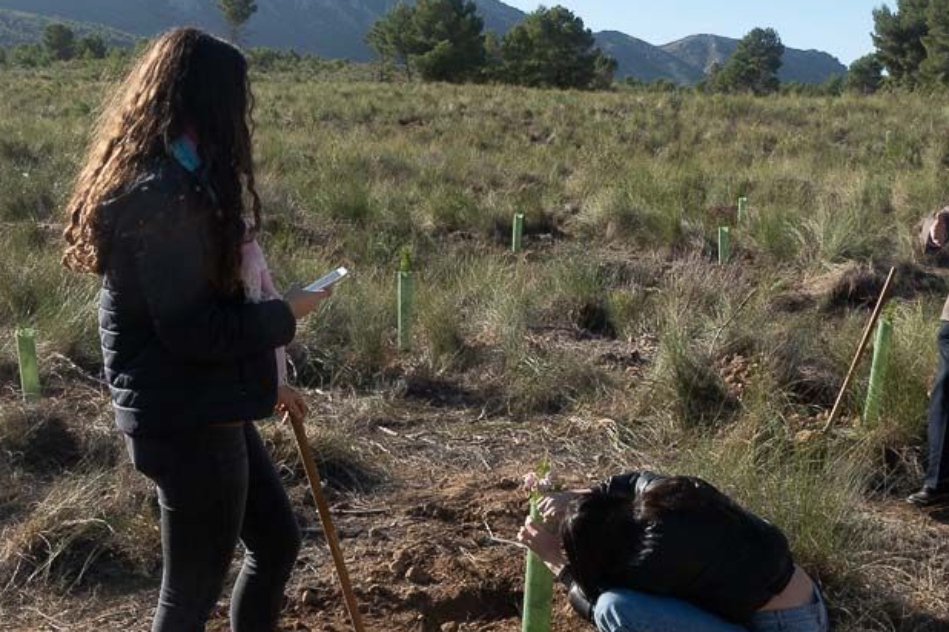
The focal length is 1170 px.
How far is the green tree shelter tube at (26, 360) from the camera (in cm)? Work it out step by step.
Edge pixels: (23, 328), (31, 401)
Physical span ≈ 34.9 cm
Apparent span = √((31 - 23)² + (401 - 328)²) = 73 px
Depth = focal length · physical span / apparent span = 1170 · 34.9 / 73 = 559.4 cm
